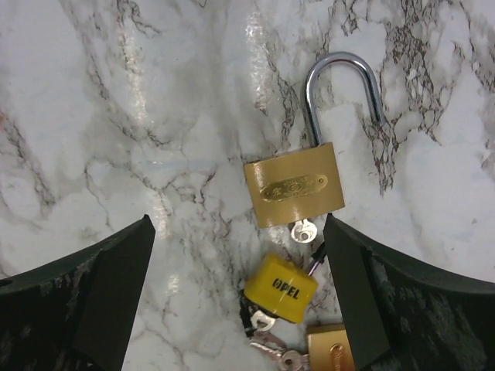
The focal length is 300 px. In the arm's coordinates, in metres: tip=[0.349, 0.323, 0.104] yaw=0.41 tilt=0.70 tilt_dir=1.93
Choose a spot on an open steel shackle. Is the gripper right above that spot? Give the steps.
Open steel shackle: pixel (311, 103)
Spot straight below the gripper: (236, 192)
Gap right in the picture ≈ 0.055 m
Gap up in the picture ≈ 0.067 m
Picture right, in the arm's axes = (cos(yaw), sin(yaw)) = (cos(0.41), sin(0.41)) = (0.917, 0.399)
Picture up, in the arm's axes = (-sin(yaw), cos(yaw)) = (-0.399, 0.917)
Move = gap right × picture right + gap up × picture up = 0.055 × (0.917, 0.399) + 0.067 × (-0.399, 0.917) = (0.024, 0.083) m
Target = tip + move = (0.349, 0.323) + (0.024, 0.083) = (0.373, 0.406) m
Distance to move = √(0.024² + 0.083²) = 0.086 m
Lined up (within 0.02 m)? 0.086 ≥ 0.02, so no
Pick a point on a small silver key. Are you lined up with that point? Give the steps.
Small silver key: pixel (305, 229)
Spot straight below the gripper: (236, 192)
Gap right in the picture ≈ 0.052 m
Gap up in the picture ≈ -0.028 m
Picture right, in the arm's axes = (cos(yaw), sin(yaw)) = (cos(0.41), sin(0.41)) = (0.917, 0.399)
Picture up, in the arm's axes = (-sin(yaw), cos(yaw)) = (-0.399, 0.917)
Move = gap right × picture right + gap up × picture up = 0.052 × (0.917, 0.399) + (-0.028) × (-0.399, 0.917) = (0.059, -0.005) m
Target = tip + move = (0.349, 0.323) + (0.059, -0.005) = (0.408, 0.318) m
Distance to move = √(0.059² + (-0.005)²) = 0.059 m
Lined up (within 0.02 m)? 0.059 ≥ 0.02, so no
